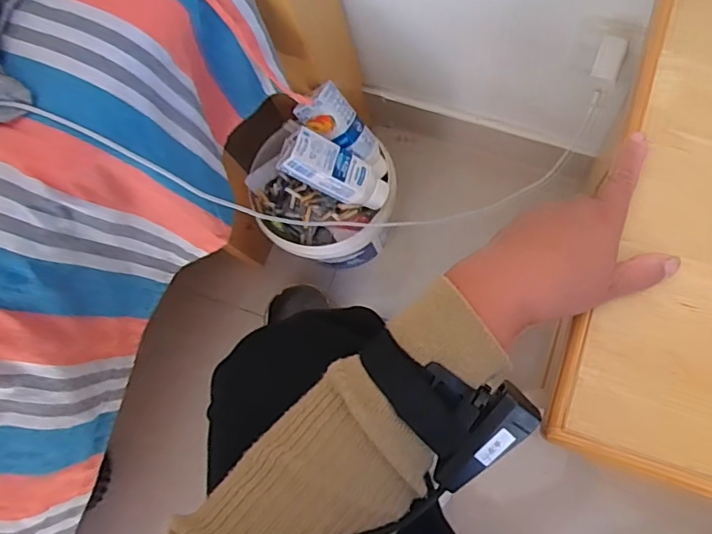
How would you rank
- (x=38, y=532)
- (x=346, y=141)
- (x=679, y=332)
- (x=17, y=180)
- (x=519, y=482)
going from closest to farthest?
(x=679, y=332), (x=17, y=180), (x=38, y=532), (x=346, y=141), (x=519, y=482)

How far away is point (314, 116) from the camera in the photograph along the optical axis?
0.679m

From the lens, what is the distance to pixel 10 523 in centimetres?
52.6

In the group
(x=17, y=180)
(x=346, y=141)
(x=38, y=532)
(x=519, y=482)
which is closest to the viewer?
(x=17, y=180)

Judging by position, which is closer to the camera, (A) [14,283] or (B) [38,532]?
(A) [14,283]

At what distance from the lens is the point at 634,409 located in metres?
0.309

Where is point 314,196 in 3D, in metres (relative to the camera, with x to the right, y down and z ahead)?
(-0.047, -0.090, 0.719)

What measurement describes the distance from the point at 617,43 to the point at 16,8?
530 millimetres

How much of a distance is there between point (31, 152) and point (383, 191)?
370mm

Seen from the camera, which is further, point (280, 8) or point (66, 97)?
point (280, 8)

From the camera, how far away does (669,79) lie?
0.358 metres

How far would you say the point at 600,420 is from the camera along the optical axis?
31.3cm

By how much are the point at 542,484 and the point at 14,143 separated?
802 millimetres

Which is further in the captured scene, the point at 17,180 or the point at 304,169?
the point at 304,169

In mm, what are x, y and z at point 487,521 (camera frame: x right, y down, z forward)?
(203, 386, 823)

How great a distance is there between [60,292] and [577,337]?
42.0 cm

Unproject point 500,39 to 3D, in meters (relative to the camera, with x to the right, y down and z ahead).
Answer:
(0.187, -0.292, 0.675)

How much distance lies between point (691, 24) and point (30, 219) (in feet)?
1.651

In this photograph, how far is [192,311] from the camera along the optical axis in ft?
2.835

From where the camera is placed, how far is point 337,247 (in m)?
0.730

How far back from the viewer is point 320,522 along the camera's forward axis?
289mm

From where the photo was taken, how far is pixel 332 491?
291 mm

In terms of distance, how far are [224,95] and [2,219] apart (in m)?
0.255
